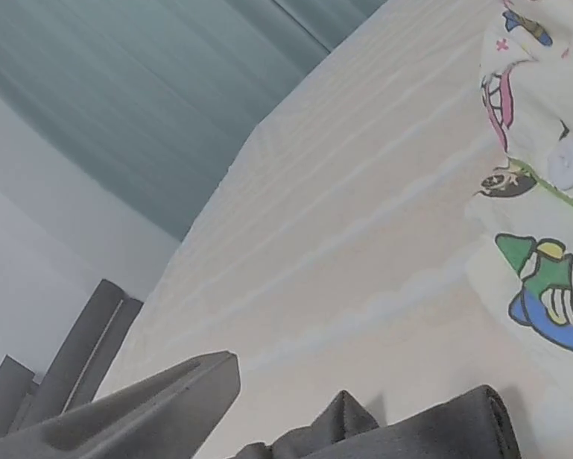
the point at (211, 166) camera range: 2.101m.
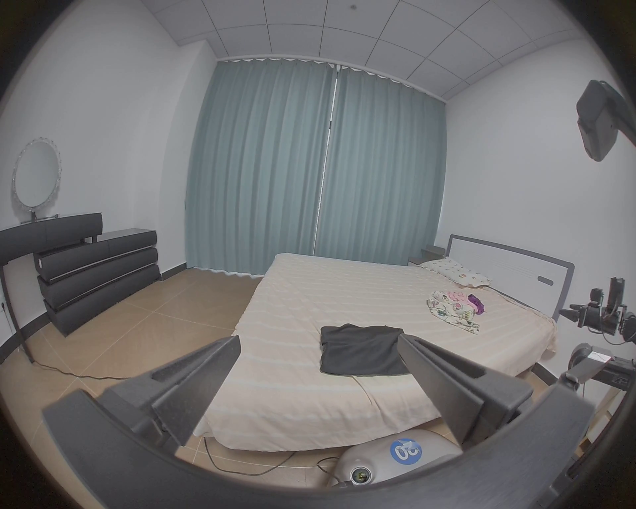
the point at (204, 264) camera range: 2.028m.
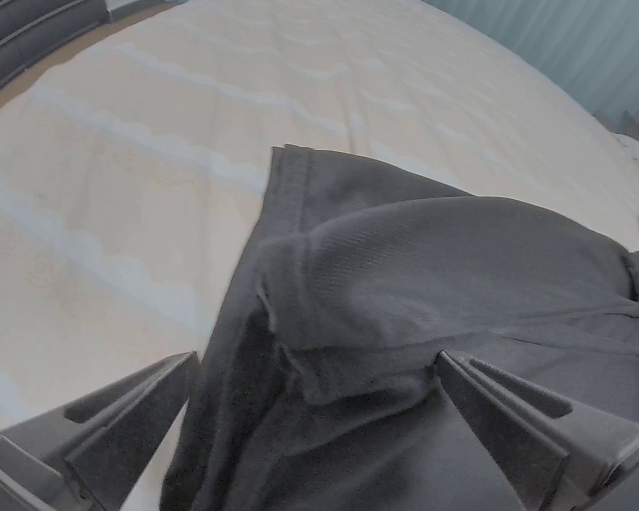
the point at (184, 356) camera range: 0.085m.
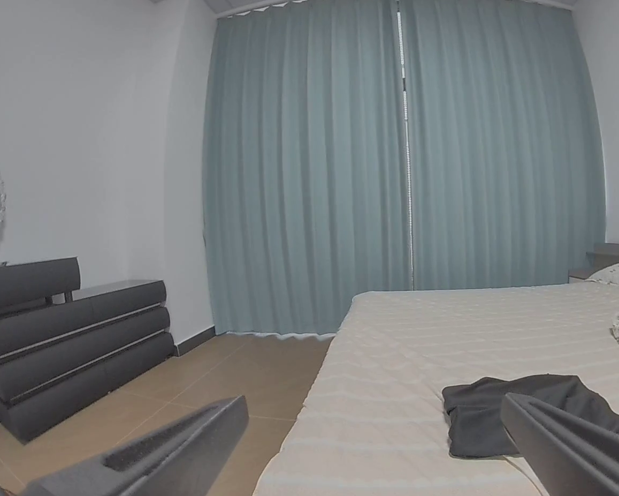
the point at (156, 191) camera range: 1.900m.
